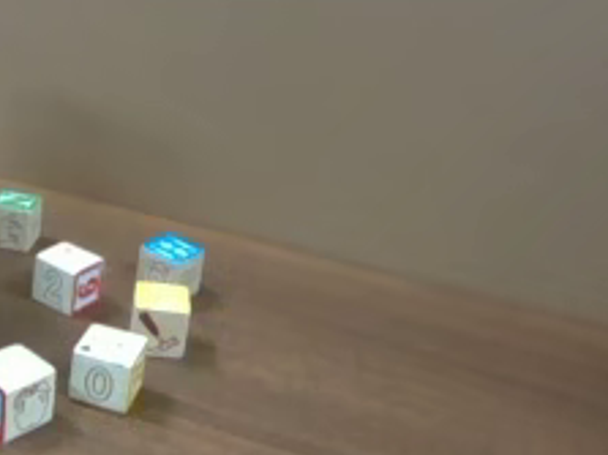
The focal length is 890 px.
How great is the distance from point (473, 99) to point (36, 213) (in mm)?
289

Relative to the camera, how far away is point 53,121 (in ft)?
2.12

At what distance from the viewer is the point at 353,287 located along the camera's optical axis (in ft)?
1.98

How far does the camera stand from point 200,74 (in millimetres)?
615

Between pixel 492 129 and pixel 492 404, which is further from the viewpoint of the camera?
pixel 492 129

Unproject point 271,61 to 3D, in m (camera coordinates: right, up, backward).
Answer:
(-0.024, 0.112, -0.604)

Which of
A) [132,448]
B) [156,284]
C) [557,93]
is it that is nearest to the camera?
[132,448]

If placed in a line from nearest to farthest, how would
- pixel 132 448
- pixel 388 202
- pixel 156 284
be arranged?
pixel 132 448, pixel 156 284, pixel 388 202

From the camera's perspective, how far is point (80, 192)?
0.66 metres

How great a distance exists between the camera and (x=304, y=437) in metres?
0.44

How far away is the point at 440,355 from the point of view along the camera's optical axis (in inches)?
21.43

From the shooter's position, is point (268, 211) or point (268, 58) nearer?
point (268, 58)

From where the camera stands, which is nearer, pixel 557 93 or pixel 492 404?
pixel 492 404

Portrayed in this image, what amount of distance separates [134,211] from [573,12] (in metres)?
0.32

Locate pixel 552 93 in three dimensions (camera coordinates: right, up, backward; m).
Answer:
(0.149, 0.083, -0.586)

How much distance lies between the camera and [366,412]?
1.549ft

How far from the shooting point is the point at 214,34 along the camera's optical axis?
60.4 cm

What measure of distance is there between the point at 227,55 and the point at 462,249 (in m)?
0.21

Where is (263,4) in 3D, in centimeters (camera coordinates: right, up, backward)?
(-2.9, 14.8, -59.1)

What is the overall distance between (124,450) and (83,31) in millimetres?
335

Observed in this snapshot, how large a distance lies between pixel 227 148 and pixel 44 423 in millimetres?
281

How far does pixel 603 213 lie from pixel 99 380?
35.2cm

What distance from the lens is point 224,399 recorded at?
45.4 centimetres
